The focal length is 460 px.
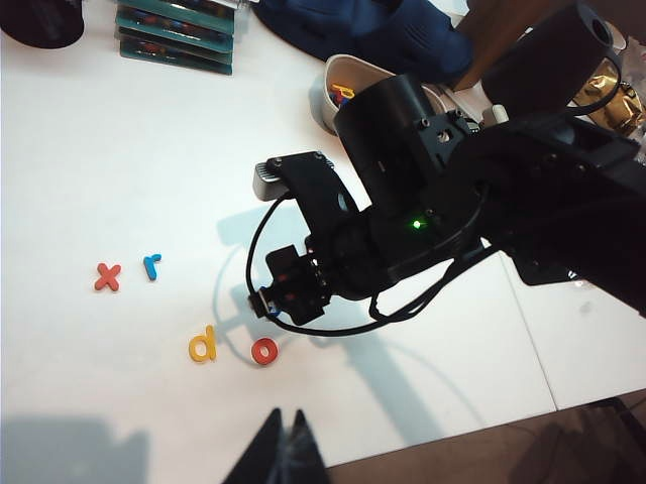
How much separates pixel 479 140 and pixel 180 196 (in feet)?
1.15

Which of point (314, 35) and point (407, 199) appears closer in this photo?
point (407, 199)

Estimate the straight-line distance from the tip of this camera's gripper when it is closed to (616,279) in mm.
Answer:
159

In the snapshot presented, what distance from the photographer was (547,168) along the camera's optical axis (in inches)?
7.72

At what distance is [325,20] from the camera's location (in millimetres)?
627

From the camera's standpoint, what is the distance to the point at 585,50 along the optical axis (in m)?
0.70

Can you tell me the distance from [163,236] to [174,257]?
25mm

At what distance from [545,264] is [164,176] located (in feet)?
1.30

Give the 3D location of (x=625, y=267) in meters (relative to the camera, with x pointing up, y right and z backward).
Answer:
(-0.010, 0.118, -0.185)

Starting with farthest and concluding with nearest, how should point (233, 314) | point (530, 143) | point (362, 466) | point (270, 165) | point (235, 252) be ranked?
point (362, 466)
point (235, 252)
point (233, 314)
point (270, 165)
point (530, 143)

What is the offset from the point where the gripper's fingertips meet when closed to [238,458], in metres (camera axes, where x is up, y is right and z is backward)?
(-0.147, -0.071, -0.301)

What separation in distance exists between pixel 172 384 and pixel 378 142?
28.0cm

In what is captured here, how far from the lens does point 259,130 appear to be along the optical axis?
1.853 ft

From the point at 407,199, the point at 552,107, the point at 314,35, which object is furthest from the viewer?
the point at 552,107

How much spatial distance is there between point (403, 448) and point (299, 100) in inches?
17.37

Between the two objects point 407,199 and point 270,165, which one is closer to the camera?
point 407,199

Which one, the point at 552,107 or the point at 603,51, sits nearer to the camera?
the point at 603,51

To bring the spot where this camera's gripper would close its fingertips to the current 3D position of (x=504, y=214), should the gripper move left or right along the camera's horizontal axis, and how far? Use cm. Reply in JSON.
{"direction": "right", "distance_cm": 9.0}

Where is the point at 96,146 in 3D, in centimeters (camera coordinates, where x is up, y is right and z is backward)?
(9.9, -24.0, -47.0)

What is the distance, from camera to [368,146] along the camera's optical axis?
0.893ft

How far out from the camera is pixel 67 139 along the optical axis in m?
0.46

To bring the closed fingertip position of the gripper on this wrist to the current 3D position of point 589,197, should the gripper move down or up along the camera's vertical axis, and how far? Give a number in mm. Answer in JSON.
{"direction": "up", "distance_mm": 57}

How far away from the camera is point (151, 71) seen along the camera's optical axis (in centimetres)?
53.9

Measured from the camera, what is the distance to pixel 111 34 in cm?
54.0

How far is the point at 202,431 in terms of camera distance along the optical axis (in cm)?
39.4

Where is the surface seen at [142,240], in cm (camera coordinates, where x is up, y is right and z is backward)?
(0.3, -18.3, -44.6)

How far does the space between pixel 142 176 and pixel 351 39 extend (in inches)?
13.61
